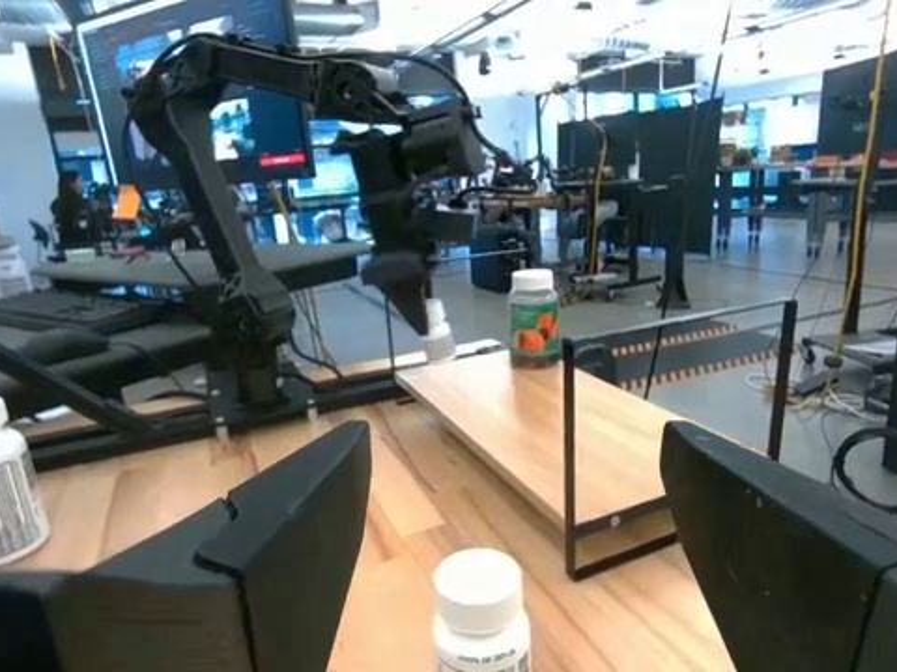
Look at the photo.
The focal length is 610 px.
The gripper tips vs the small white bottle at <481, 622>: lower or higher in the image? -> Higher.
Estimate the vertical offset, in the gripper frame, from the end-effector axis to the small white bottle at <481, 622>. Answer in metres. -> 0.167 m down.
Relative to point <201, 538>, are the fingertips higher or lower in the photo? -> Higher.
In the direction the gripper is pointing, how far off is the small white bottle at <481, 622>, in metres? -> 0.121 m.
